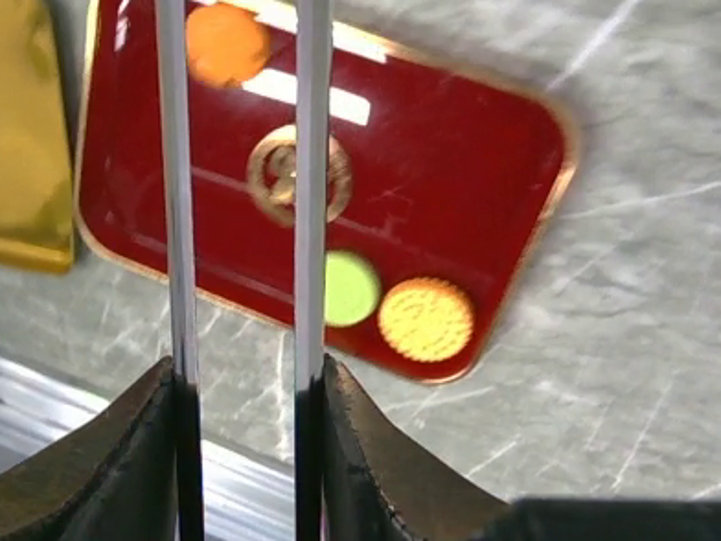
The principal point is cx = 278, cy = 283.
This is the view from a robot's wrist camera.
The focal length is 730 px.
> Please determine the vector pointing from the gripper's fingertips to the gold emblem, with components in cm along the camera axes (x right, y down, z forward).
(0.3, -8.3, 22.8)
